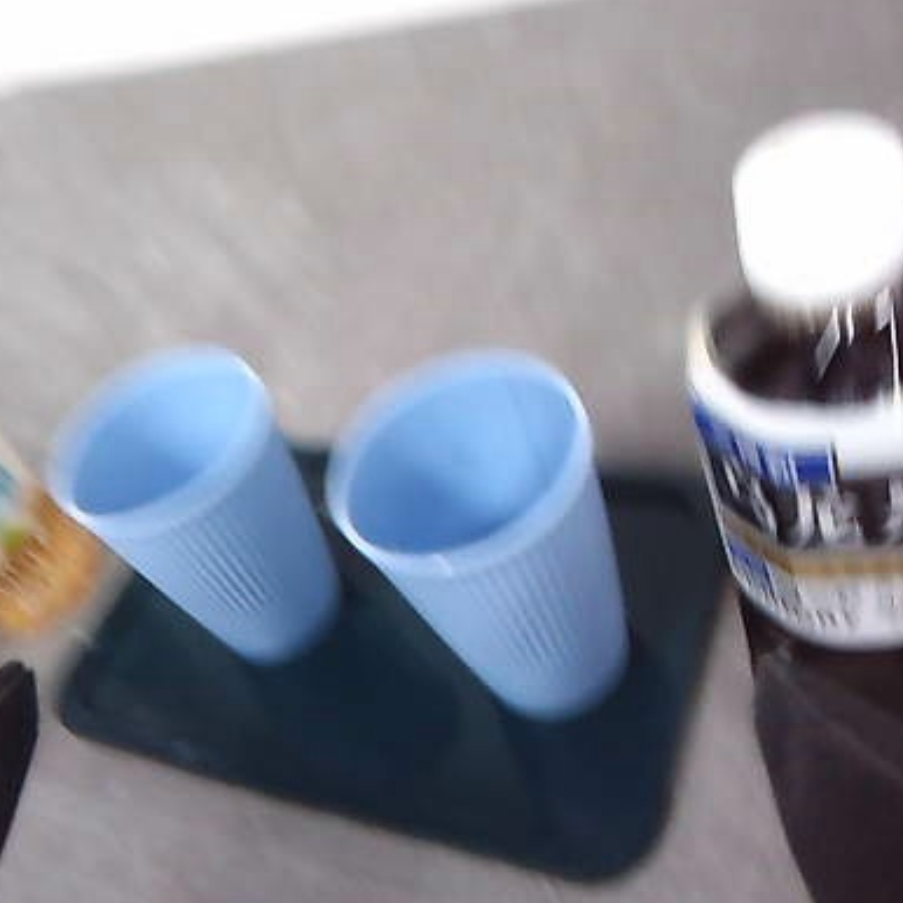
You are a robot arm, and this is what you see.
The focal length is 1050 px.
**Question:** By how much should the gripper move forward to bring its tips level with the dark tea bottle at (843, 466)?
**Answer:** About 8.6 centimeters.

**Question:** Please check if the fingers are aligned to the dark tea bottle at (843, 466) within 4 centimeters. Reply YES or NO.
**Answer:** NO.

